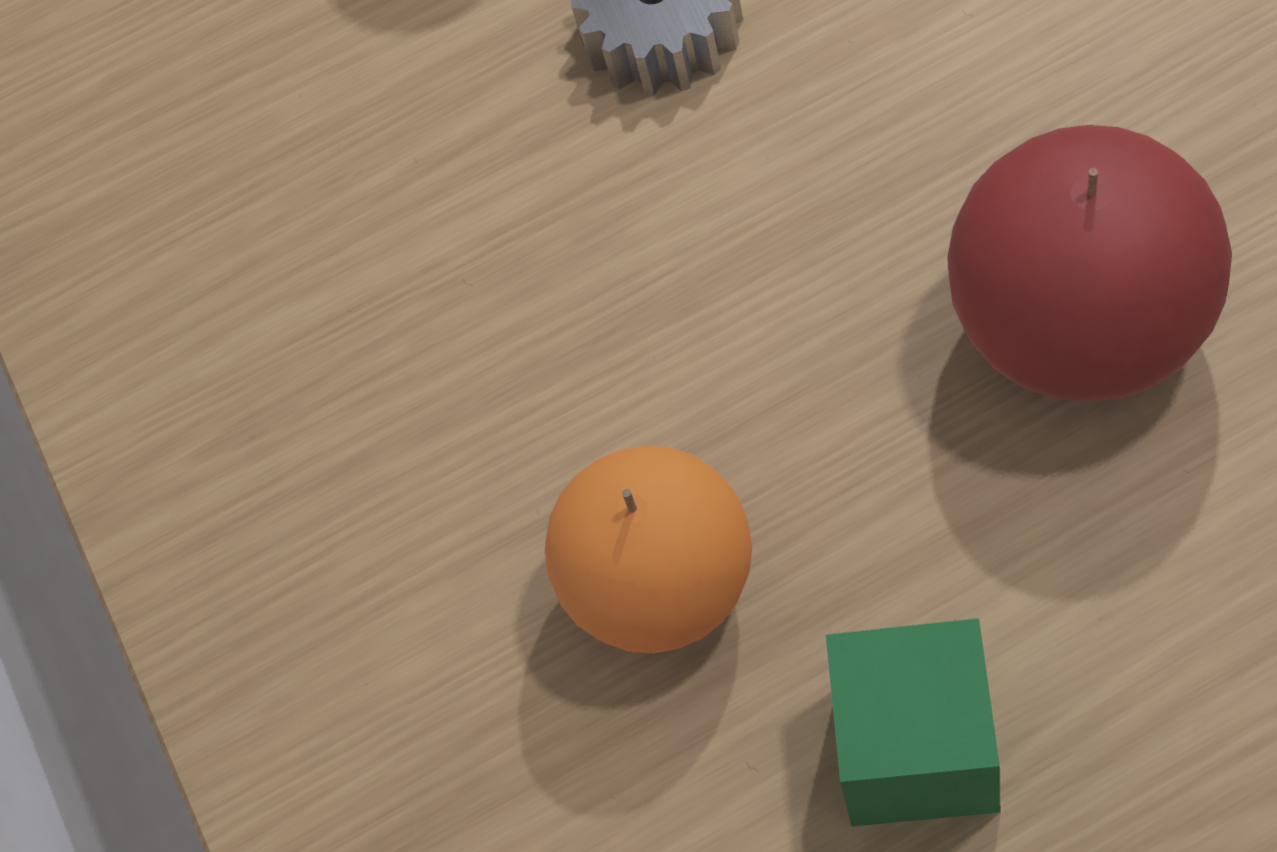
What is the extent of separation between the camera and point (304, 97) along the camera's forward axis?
71.1 centimetres

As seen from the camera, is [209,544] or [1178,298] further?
[209,544]

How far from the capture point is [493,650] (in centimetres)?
59.9

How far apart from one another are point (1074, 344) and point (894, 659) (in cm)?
10.3

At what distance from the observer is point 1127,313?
1.794ft

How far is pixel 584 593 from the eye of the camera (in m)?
0.554

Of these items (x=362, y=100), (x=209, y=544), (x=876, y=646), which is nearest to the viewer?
(x=876, y=646)

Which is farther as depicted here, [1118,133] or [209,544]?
[209,544]

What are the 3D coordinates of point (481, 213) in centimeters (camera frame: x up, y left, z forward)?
(7.2, 5.3, 67.4)

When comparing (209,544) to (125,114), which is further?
(125,114)

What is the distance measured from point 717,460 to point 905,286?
84mm

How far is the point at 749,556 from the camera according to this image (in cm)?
57.0

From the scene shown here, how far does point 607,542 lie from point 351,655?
0.342ft

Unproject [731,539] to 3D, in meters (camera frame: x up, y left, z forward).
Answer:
(-0.032, -0.026, 0.557)

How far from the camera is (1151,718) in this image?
0.556 metres

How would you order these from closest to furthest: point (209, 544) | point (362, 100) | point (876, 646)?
point (876, 646) → point (209, 544) → point (362, 100)

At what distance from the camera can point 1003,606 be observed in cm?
57.9

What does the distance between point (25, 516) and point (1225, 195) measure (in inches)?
19.95

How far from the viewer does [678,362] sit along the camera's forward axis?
2.082ft

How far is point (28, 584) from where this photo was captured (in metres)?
0.783

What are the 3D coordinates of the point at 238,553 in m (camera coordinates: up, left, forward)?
(-0.040, 0.127, 0.629)

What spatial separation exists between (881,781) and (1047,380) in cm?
12.8

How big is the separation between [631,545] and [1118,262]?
15.5 cm
